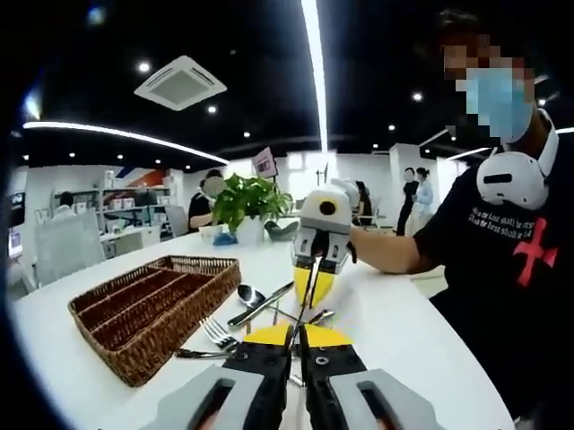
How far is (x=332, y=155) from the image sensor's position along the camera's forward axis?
186.01 inches

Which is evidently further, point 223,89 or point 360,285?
point 223,89

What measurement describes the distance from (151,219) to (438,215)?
160.87 inches

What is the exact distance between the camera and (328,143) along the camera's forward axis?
14.912 feet

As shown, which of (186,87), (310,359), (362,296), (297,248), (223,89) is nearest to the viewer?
(310,359)

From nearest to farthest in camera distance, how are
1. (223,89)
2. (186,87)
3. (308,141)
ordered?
(186,87) < (223,89) < (308,141)

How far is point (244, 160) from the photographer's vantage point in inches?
195.89

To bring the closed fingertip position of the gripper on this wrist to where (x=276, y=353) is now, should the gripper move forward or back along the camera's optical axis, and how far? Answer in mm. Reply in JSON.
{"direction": "back", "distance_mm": 51}

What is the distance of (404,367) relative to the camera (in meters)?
0.140

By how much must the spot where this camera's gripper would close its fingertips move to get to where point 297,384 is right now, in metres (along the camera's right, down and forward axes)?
(0.002, 0.097, 0.016)

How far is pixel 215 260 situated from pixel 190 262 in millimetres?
84

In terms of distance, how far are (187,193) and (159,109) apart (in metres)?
3.301

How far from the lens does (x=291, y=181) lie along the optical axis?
4854 mm

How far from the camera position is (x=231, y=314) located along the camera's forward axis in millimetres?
272

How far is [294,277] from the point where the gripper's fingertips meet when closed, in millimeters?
97

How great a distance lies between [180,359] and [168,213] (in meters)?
1.768

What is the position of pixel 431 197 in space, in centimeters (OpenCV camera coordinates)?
(216.1, -56.7, 245.6)

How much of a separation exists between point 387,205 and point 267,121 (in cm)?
354.3

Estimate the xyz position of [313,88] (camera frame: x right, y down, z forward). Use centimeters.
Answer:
(23.6, -213.5, 219.2)

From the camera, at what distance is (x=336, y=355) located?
7.0 cm

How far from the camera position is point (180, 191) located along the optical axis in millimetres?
4835

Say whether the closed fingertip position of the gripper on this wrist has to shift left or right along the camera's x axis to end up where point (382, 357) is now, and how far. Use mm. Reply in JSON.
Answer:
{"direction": "right", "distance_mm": 98}

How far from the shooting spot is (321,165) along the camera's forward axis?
4.774 meters

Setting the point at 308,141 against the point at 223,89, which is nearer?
the point at 223,89

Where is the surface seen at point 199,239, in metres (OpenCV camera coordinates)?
(-0.567, 0.040, 0.995)

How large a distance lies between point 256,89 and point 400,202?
12.222 feet

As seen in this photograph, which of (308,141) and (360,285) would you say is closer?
(360,285)
